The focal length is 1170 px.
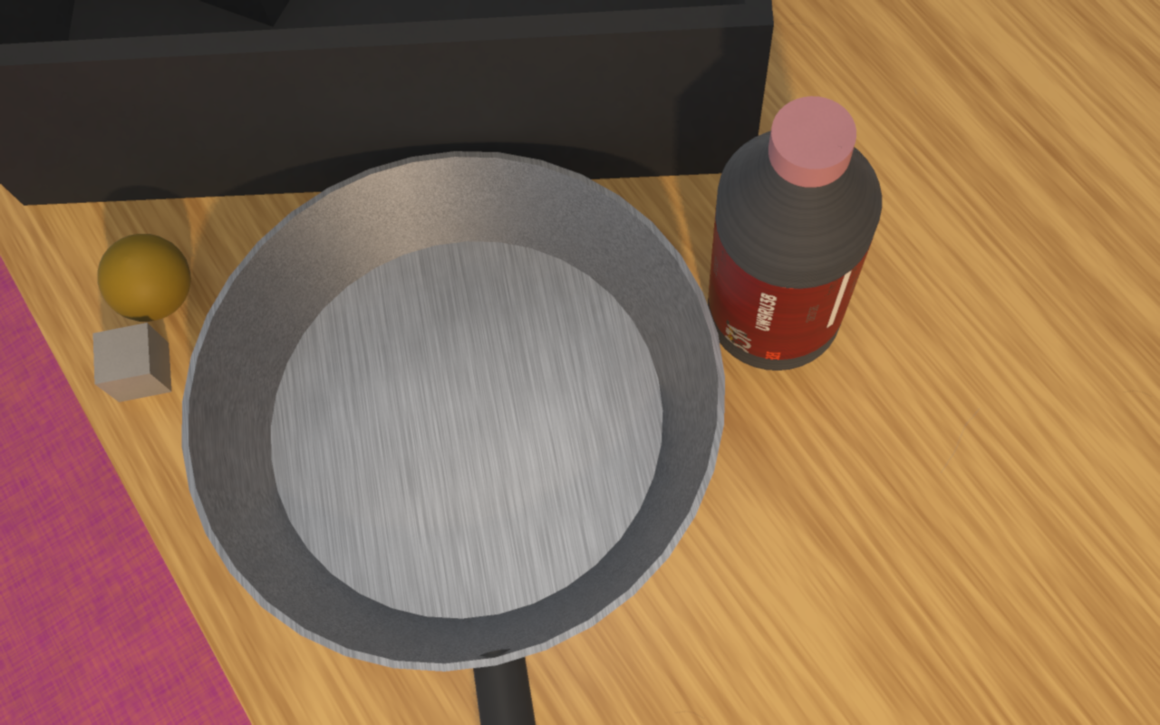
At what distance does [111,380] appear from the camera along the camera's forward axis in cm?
54.7

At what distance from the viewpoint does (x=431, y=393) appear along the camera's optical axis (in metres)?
0.557

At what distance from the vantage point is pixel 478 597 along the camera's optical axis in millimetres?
522

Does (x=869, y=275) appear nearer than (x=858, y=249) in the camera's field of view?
No

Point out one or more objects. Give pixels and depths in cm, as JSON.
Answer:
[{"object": "bottle", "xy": [791, 236], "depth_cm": 44.2}, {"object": "cube", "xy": [131, 362], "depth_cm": 54.9}]

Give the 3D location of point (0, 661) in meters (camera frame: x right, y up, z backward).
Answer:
(-0.660, -0.340, -1.333)

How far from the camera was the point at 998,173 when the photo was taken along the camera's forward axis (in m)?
0.583

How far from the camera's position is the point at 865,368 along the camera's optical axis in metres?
0.552

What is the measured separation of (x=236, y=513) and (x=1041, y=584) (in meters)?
0.354

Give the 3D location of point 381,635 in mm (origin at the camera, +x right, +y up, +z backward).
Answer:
(-84, -115, -494)

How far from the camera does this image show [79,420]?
143.1cm

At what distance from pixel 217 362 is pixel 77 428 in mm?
1001

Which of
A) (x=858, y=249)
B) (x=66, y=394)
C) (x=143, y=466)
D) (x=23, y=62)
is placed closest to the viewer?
(x=858, y=249)

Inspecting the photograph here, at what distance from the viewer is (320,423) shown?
1.823 feet

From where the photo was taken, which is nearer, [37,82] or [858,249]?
[858,249]

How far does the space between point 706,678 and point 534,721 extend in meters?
0.083

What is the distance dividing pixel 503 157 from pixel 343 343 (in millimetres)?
119

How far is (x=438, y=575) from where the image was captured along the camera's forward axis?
526 mm
